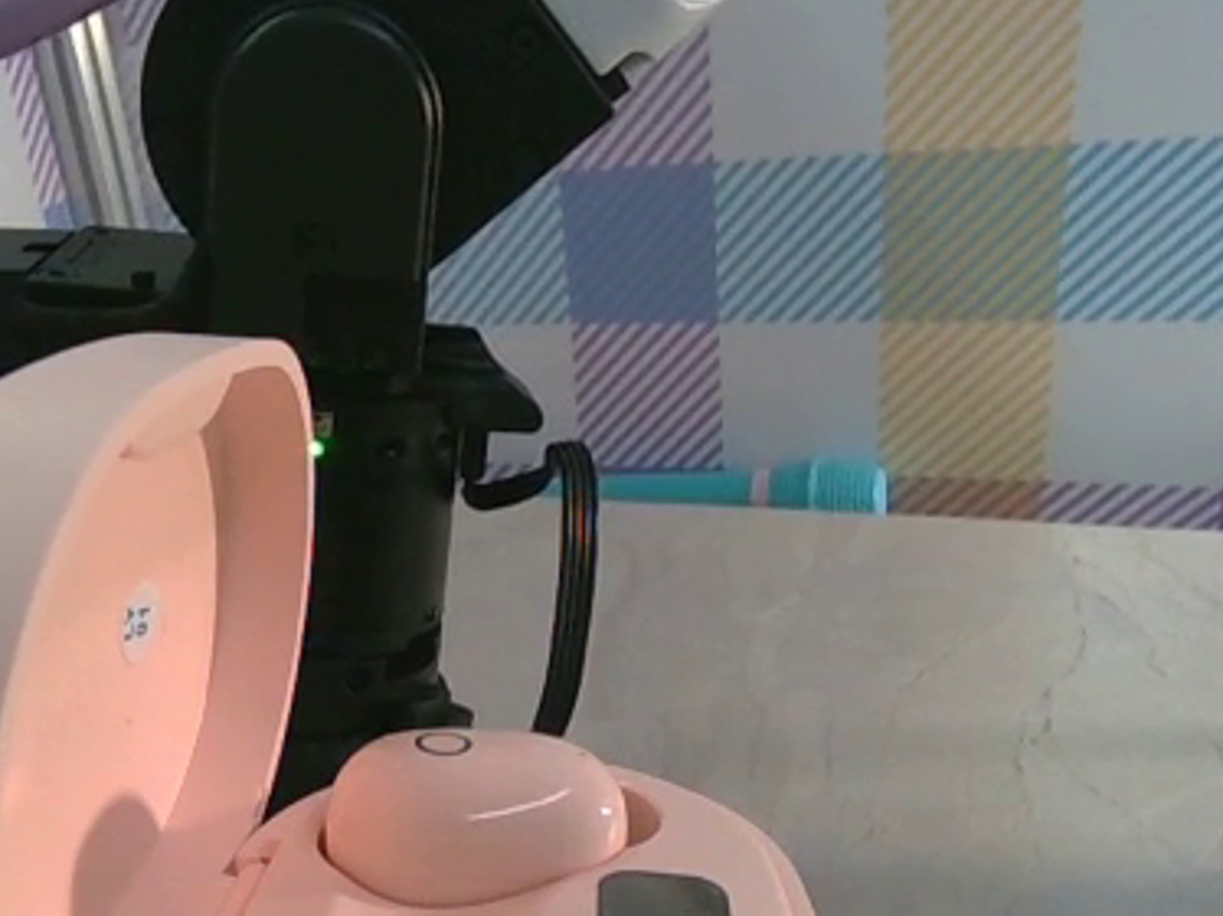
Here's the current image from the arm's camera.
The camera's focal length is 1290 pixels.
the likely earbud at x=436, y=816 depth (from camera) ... 0.084 m
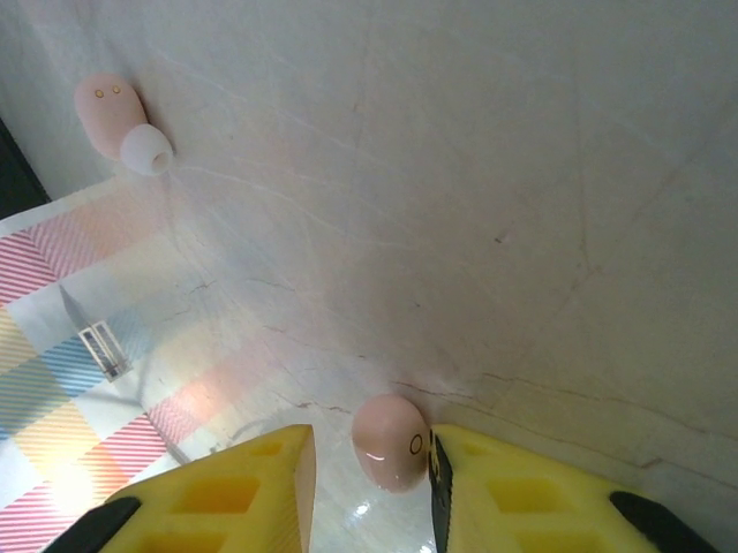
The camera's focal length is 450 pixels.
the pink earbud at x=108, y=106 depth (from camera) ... 0.110 m
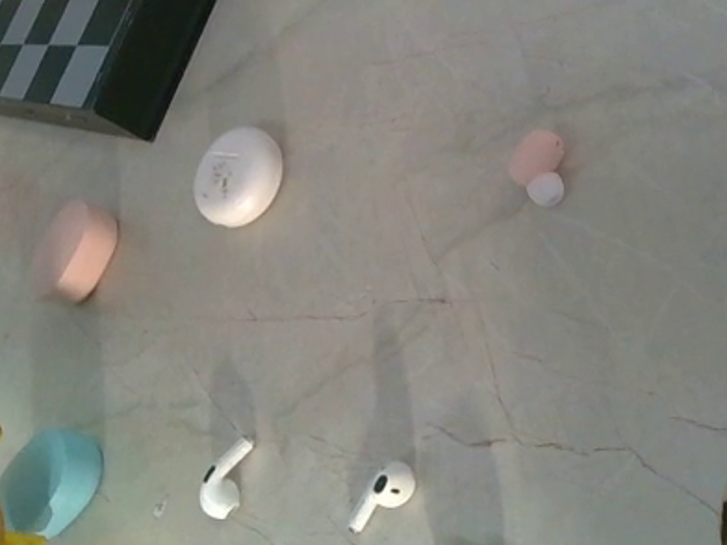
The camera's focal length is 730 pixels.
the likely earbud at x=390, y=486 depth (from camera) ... 0.248 m
